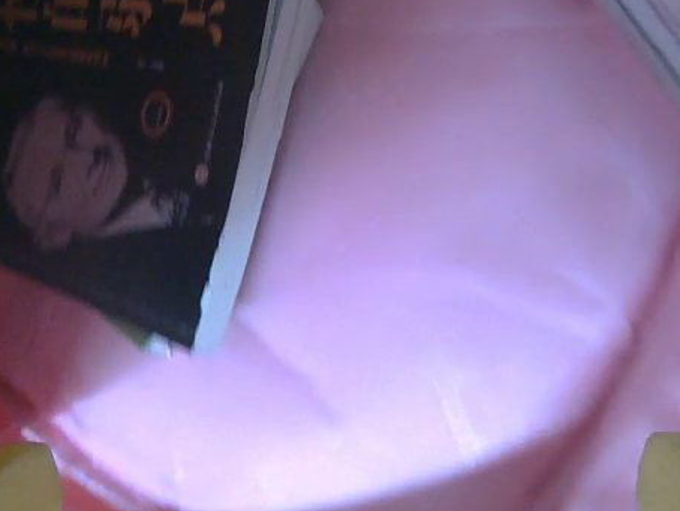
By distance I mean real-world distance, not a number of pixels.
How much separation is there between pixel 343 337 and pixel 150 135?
99mm

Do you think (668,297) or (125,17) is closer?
(668,297)

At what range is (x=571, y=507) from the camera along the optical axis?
0.190m

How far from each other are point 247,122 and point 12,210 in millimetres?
119

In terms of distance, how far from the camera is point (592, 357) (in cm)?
18.6

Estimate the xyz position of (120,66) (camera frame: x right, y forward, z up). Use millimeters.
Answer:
(-80, 213, 69)

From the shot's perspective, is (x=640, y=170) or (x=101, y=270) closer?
(x=640, y=170)

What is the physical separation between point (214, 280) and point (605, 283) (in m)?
0.125

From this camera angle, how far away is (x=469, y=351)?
197 millimetres

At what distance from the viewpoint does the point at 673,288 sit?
18.1 cm

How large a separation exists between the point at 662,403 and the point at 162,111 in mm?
187

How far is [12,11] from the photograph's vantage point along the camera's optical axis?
9.63 inches

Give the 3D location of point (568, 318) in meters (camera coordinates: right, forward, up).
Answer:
(0.072, 0.187, -0.020)

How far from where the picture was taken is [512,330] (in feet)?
0.632

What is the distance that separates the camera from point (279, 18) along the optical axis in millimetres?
187

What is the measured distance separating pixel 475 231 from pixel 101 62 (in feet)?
0.494

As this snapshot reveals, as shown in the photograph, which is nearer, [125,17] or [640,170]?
[640,170]

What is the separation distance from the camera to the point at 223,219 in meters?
0.192

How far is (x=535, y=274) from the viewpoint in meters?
0.190

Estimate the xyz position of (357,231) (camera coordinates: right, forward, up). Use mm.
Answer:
(6, 211, 9)

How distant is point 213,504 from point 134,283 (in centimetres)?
9.4
